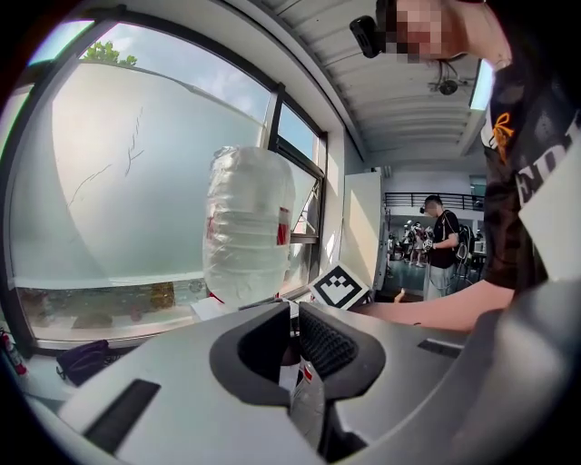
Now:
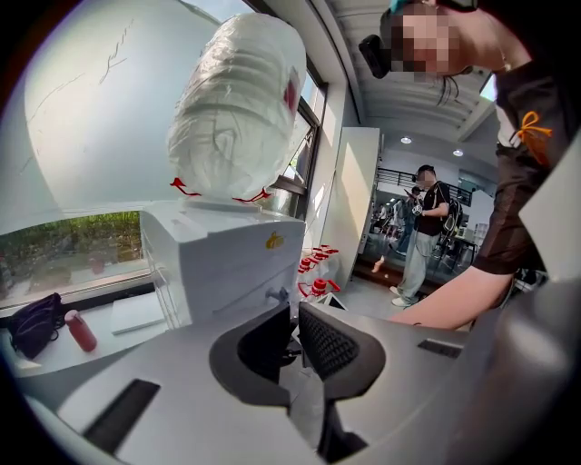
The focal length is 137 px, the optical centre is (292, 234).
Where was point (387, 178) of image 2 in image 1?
[400, 201]
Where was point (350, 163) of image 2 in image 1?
[356, 210]
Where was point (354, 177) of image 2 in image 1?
[361, 223]
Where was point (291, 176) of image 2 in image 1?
[303, 230]
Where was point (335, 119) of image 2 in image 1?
[337, 168]
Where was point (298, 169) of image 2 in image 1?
[309, 220]
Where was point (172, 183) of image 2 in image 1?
[212, 295]
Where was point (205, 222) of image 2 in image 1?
hidden
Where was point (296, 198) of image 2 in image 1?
[309, 247]
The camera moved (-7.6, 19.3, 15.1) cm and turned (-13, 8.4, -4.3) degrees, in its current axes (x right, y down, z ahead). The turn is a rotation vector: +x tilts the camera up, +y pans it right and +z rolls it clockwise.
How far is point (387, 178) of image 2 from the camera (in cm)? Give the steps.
Same point in image 1: (400, 201)
Lens distortion: too large to triangulate
Estimated depth: about 505.6 cm
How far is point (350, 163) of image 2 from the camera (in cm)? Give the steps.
Same point in image 1: (356, 210)
Lens distortion: too large to triangulate
Estimated depth: about 126.5 cm
